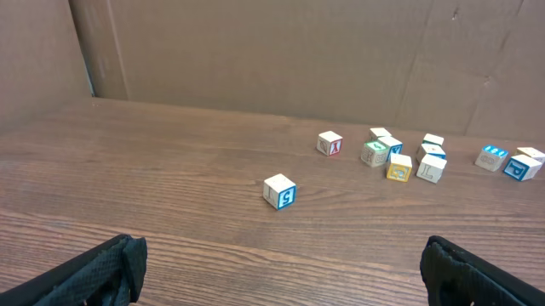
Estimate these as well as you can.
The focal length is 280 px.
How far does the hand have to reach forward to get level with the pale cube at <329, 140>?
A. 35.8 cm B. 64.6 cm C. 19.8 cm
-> A
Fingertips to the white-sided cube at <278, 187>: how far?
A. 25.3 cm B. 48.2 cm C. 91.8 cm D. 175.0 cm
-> A
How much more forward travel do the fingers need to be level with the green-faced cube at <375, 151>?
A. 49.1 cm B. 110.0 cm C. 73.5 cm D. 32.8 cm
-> D
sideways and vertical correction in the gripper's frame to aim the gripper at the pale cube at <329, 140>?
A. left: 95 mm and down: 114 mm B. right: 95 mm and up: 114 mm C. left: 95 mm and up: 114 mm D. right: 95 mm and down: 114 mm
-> D
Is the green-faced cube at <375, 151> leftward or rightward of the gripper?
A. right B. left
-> A
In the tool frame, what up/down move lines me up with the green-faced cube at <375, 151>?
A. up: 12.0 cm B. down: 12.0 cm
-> B
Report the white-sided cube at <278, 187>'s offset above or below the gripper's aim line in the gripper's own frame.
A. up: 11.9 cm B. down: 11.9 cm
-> B
